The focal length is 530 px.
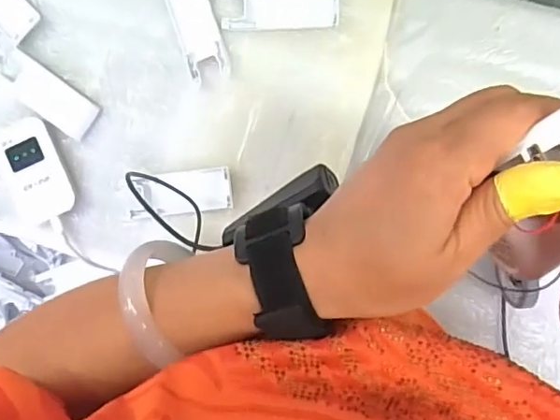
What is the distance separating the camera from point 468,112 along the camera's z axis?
207mm

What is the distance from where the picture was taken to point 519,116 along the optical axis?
0.200 metres

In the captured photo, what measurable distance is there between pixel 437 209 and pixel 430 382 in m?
0.092

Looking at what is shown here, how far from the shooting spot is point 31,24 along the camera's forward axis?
508mm

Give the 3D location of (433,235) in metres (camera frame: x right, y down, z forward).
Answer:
(0.057, 0.009, 0.199)

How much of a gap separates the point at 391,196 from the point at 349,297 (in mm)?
49

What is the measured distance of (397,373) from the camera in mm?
244

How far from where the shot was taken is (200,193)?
485 millimetres

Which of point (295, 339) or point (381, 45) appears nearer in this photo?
point (295, 339)

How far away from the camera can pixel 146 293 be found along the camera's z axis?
0.250 meters

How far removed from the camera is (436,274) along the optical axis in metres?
0.208

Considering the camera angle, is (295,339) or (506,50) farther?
(506,50)

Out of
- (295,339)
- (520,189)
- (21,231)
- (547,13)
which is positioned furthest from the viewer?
(21,231)

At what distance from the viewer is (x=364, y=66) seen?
48.2 cm

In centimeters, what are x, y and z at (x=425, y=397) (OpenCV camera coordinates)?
(6.6, 8.4, 24.1)

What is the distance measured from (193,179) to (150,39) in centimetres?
14.1

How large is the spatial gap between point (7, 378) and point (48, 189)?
1.072ft

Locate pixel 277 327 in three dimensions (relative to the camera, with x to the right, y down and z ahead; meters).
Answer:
(-0.001, 0.051, 0.228)

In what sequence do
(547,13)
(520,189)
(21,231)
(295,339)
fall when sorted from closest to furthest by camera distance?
(520,189) < (295,339) < (547,13) < (21,231)

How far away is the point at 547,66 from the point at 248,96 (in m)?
0.271

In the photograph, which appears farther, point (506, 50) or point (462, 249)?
point (506, 50)

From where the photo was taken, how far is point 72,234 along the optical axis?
519 millimetres

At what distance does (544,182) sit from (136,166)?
0.395 meters
